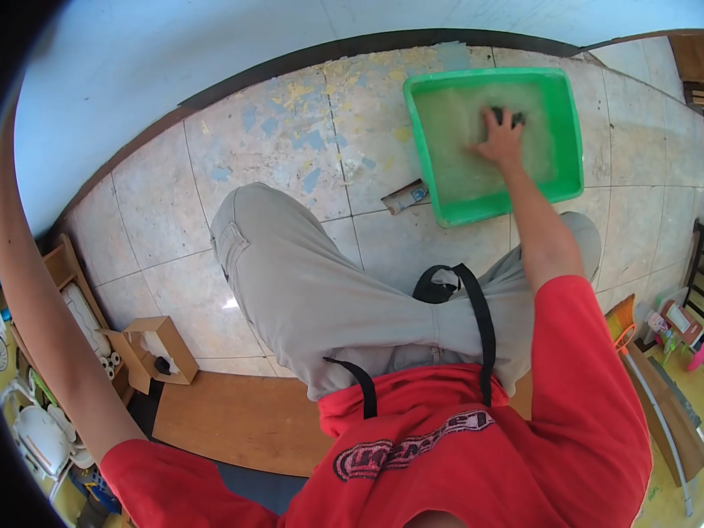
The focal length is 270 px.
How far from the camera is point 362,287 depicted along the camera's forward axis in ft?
1.189

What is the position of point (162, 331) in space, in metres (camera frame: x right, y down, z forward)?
(-0.704, 0.237, 0.788)

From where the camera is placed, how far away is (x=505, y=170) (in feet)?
1.346

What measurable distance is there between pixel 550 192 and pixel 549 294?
46.5 cm

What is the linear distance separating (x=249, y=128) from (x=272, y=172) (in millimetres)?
133

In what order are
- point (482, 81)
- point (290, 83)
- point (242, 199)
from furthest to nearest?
point (290, 83) > point (482, 81) > point (242, 199)

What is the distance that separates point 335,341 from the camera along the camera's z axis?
343mm

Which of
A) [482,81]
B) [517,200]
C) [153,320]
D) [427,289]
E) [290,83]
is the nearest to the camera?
[517,200]

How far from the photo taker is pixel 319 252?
345 mm

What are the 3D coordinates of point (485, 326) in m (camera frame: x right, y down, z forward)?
(0.196, 0.094, 0.357)

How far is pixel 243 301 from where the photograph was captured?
34.5 centimetres

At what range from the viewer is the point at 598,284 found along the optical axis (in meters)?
0.661

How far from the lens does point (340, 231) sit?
26.23 inches

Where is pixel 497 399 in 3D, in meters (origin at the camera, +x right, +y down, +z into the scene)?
(0.248, 0.243, 0.383)

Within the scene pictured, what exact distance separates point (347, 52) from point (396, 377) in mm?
647

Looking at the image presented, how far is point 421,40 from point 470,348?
620 mm

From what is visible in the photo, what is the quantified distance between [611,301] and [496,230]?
699 mm

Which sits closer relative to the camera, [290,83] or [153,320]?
[290,83]

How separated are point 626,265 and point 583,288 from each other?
893 millimetres

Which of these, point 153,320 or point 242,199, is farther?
point 153,320

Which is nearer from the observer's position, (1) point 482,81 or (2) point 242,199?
(2) point 242,199

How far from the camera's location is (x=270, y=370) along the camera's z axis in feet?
2.919

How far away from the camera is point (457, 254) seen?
668mm
